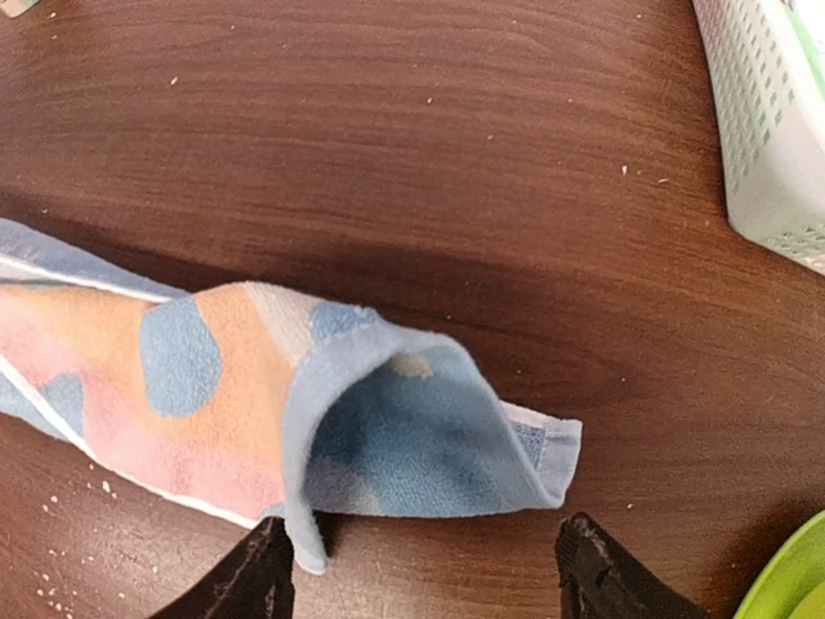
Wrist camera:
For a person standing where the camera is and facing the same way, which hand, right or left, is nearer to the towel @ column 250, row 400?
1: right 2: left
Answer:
2
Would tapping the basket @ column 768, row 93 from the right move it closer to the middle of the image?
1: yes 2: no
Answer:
1
